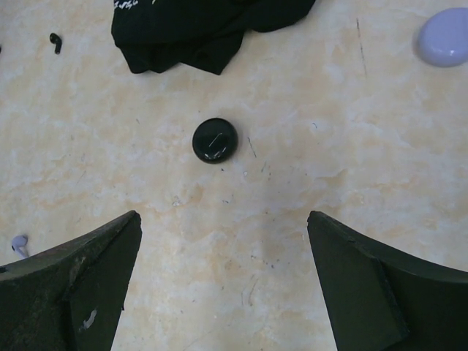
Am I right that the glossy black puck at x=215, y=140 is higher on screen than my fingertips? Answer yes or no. Yes
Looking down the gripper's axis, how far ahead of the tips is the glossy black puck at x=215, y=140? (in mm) 135mm
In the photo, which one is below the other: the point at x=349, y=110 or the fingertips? The fingertips
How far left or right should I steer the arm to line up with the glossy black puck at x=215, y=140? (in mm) 15mm to the left
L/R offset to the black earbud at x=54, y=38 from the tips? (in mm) 265mm to the left
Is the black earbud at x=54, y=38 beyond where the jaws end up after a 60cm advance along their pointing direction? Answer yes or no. No
